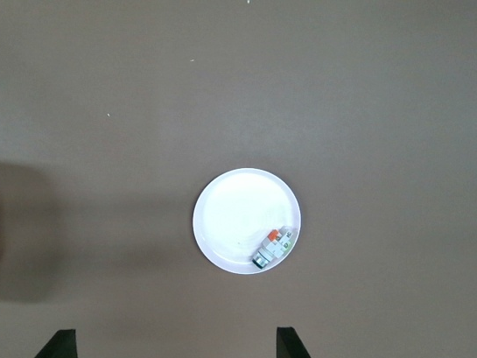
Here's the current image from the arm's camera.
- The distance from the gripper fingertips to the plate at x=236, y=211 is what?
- 17.3 inches
